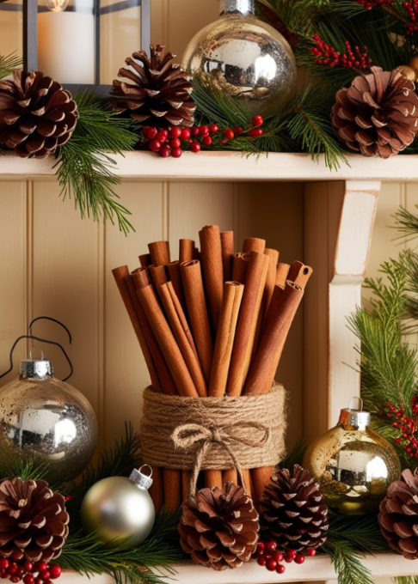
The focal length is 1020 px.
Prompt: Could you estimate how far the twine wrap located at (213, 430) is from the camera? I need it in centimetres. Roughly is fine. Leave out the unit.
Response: 66

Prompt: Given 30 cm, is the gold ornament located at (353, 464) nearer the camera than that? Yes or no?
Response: no

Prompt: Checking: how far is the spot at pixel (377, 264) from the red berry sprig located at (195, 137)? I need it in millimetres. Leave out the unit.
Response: 229

